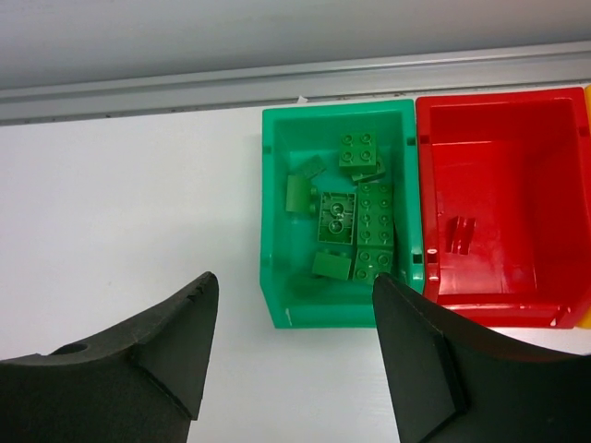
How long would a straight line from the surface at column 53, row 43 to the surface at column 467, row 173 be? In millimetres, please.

Around 439 millimetres

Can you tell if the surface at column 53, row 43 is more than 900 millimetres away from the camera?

No

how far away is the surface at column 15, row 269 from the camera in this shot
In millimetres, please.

Around 394 millimetres

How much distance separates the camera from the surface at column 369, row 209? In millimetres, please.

Around 327 millimetres

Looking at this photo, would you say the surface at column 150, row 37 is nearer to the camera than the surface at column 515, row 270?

No

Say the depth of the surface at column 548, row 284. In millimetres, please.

Around 298 millimetres

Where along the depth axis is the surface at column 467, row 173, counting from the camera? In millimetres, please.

Around 337 millimetres

